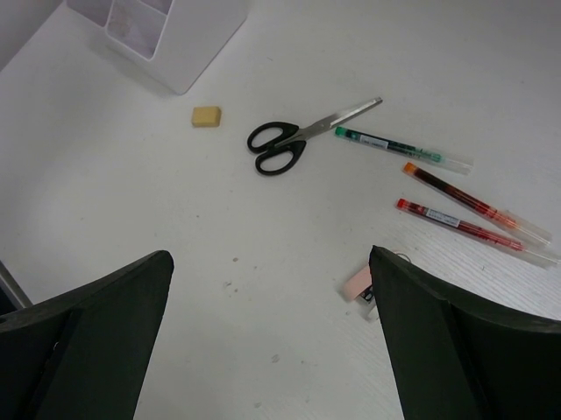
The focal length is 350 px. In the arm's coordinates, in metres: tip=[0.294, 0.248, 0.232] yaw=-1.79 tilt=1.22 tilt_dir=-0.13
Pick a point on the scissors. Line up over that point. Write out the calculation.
Scissors: pixel (293, 139)
Going straight down, the gripper lands at: (328, 299)
Offset right in the picture ≈ -0.029 m
Offset up in the picture ≈ 0.175 m
Picture right, in the arm's axes = (cos(yaw), sin(yaw)) = (cos(-1.79), sin(-1.79)) = (-0.217, -0.976)
Picture up, in the arm's axes = (-sin(yaw), cos(yaw)) = (0.976, -0.217)
Move = offset right · picture right + offset up · picture up = -0.029 · (-0.217, -0.976) + 0.175 · (0.976, -0.217) = (0.177, -0.010) m
Target = tip + move = (0.294, 0.248) + (0.177, -0.010) = (0.471, 0.238) m
Length of the move = √(0.177² + (-0.010)²) = 0.177 m
Lined up to begin with (within 0.02 m)? 0.177 ≥ 0.02, so no
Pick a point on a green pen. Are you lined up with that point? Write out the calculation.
Green pen: pixel (452, 162)
Going straight down, the gripper lands at: (328, 299)
Offset right in the picture ≈ 0.131 m
Offset up in the picture ≈ 0.128 m
Picture right, in the arm's axes = (cos(yaw), sin(yaw)) = (cos(-1.79), sin(-1.79)) = (-0.217, -0.976)
Picture up, in the arm's axes = (-sin(yaw), cos(yaw)) = (0.976, -0.217)
Move = offset right · picture right + offset up · picture up = 0.131 · (-0.217, -0.976) + 0.128 · (0.976, -0.217) = (0.097, -0.156) m
Target = tip + move = (0.294, 0.248) + (0.097, -0.156) = (0.391, 0.092) m
Length of the move = √(0.097² + (-0.156)²) = 0.184 m
Lined up (within 0.02 m)? 0.184 ≥ 0.02, so no
